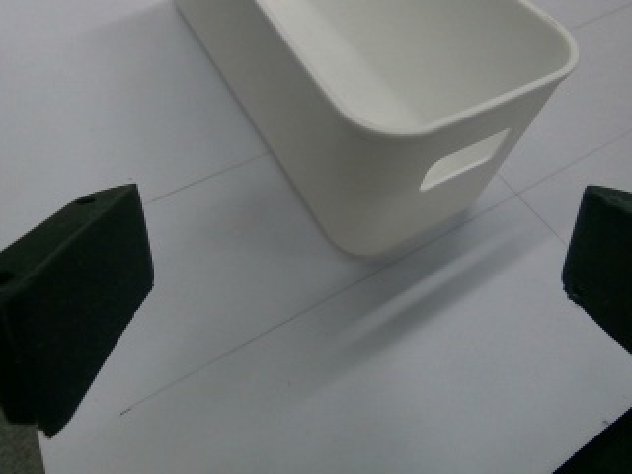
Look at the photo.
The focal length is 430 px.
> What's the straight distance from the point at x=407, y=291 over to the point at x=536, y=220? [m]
0.084
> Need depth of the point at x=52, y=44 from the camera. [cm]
29.1
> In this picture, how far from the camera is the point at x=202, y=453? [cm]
16.9
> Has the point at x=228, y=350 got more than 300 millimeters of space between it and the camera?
No.
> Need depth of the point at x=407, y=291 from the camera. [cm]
20.4
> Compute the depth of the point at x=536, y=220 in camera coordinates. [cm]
22.5
